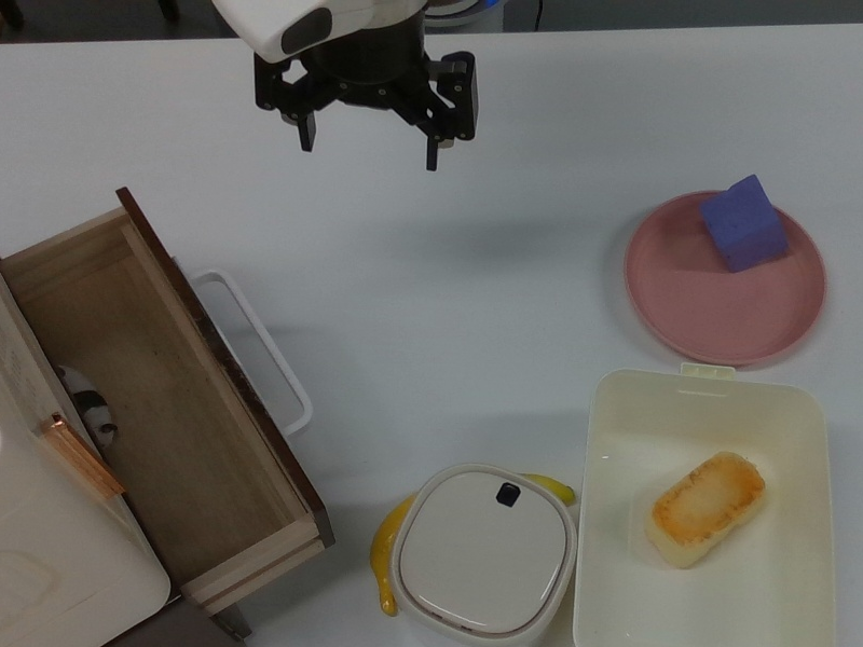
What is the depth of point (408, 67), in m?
0.601
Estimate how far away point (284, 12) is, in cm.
50.5
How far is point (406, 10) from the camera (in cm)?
54.4
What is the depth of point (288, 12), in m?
0.505
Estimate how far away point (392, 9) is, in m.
0.536
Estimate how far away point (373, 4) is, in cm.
52.8
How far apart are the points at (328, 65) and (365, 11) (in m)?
0.068
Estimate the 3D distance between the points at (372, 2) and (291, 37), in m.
0.048
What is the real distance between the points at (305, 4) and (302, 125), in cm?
18.0
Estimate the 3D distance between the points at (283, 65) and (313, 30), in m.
0.114
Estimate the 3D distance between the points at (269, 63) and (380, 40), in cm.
10.0
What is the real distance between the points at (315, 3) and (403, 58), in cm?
9.0
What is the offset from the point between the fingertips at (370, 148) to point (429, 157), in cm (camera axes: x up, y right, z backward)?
-1.1, 4.6, 1.7
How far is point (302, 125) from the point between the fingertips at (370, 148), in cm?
5.6
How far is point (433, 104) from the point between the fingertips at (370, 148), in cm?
6.9
